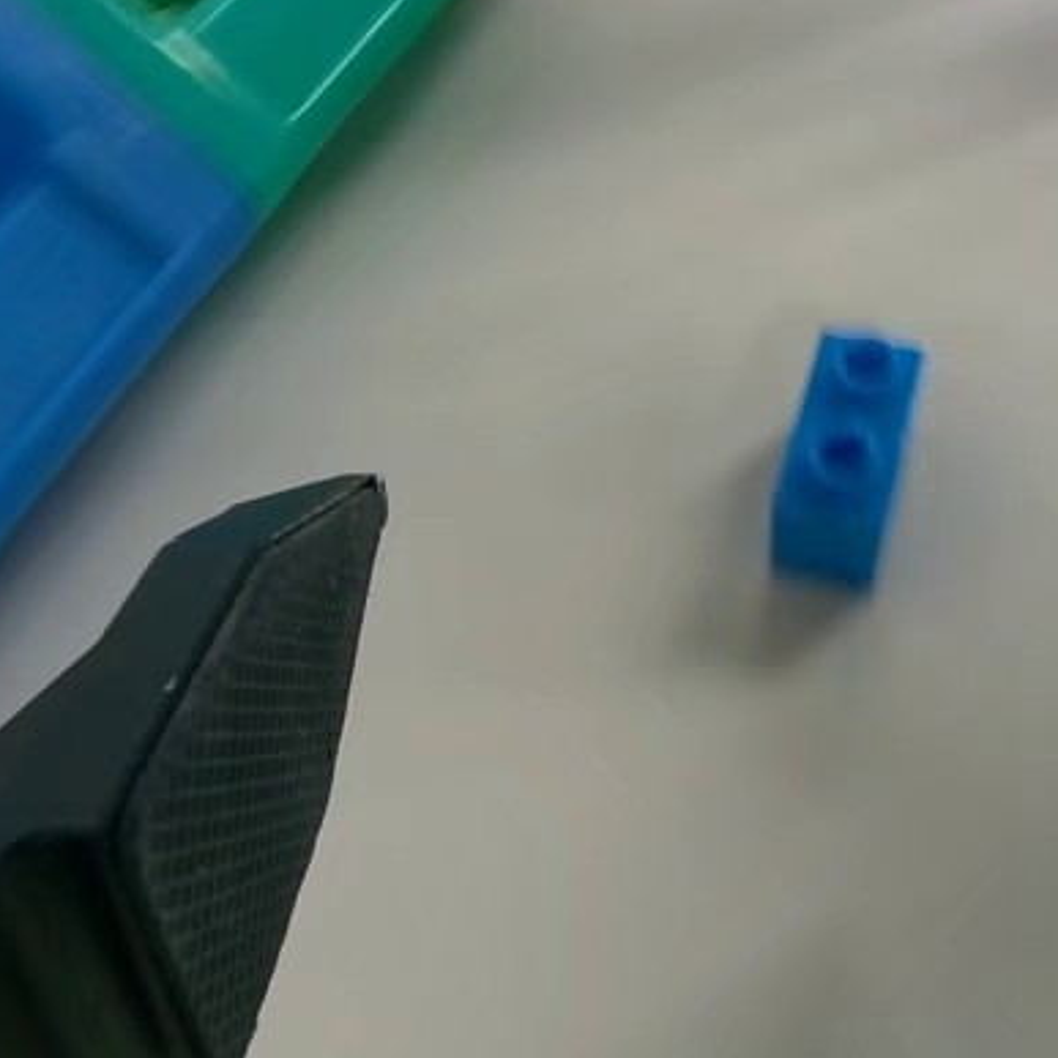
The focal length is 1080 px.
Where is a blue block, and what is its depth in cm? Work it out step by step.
Position in the image: (840, 477)
Opposite edges: (818, 577), (867, 333)
Size in pixels = sqrt((867 - 818)^2 + (577 - 333)^2) = 249 px
True size ≈ 3.7 cm
Distance = focal length * true size / size in pixels = 1080 * 3.7 / 249 = 16.0 cm
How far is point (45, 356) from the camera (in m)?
0.16
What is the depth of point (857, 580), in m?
0.16
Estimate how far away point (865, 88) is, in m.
0.23
